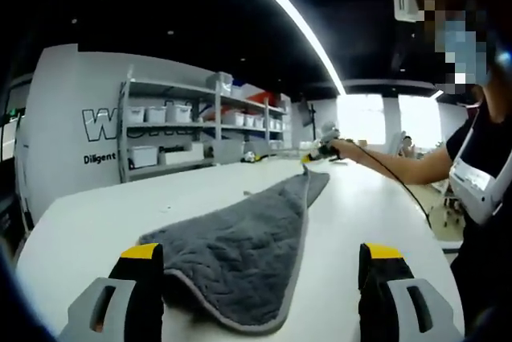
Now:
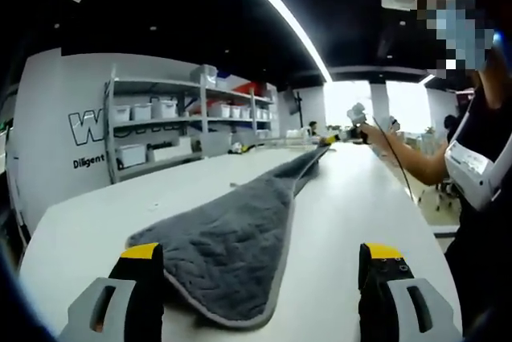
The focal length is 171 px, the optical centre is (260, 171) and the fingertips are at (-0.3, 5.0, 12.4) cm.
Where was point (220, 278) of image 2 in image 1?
[234, 283]
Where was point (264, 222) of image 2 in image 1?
[279, 231]
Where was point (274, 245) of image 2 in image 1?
[287, 253]
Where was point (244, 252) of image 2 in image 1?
[258, 259]
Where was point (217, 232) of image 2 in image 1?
[233, 238]
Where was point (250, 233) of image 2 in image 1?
[265, 241]
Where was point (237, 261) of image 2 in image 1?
[251, 268]
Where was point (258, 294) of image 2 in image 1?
[272, 300]
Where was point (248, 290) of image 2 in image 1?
[262, 296]
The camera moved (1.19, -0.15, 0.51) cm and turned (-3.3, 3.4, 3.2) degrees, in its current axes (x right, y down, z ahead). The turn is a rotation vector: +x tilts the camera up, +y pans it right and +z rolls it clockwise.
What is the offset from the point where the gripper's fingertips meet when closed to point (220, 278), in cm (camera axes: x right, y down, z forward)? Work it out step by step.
In image 1: (234, 283)
Lens distortion: too large to triangulate
Depth ≈ 15.4 cm
Right of the camera ≈ -4.2 cm
Down from the camera ≈ 11.4 cm
Offset = (right, down, depth) - fingertips = (-4.2, 11.4, 15.4) - (-0.3, 5.0, 12.4) = (-3.9, 6.4, 3.0) cm
Would closing now pinch that exact spot? no
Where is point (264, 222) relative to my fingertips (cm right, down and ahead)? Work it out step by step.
In image 1: (279, 231)
Lens distortion: small
Corrected for the turn = (279, 231) rotated by (3.3, -3.4, -3.2) degrees = (272, 219)
Disparity in x = 272 - 264 = 8 px, too small to triangulate
Depth ≈ 27.4 cm
Right of the camera ≈ 0.7 cm
Down from the camera ≈ 8.4 cm
Offset = (right, down, depth) - fingertips = (0.7, 8.4, 27.4) - (-0.3, 5.0, 12.4) = (1.0, 3.4, 15.0) cm
Would closing now pinch that exact spot? no
